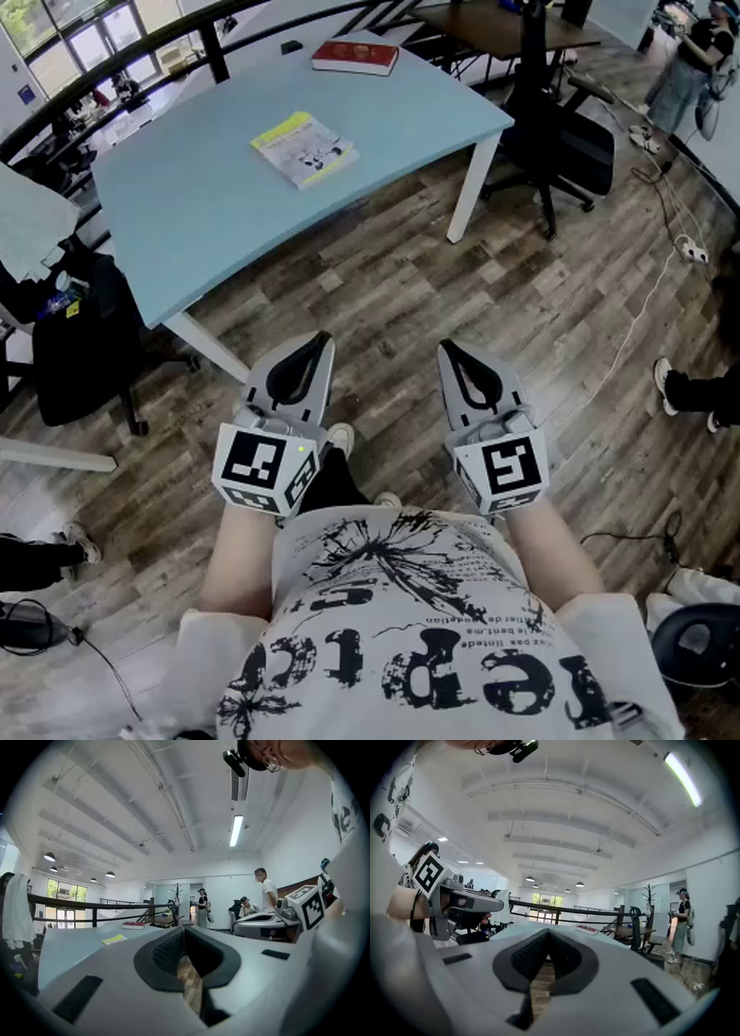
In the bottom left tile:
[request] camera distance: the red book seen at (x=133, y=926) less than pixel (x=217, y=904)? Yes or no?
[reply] yes
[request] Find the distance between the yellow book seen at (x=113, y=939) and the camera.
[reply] 0.54 m
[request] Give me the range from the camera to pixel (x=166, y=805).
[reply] 1.93 m
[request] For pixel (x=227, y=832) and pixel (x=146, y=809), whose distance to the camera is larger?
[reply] pixel (x=227, y=832)
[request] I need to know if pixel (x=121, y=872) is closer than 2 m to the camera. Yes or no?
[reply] no
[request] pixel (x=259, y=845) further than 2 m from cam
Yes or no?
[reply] yes
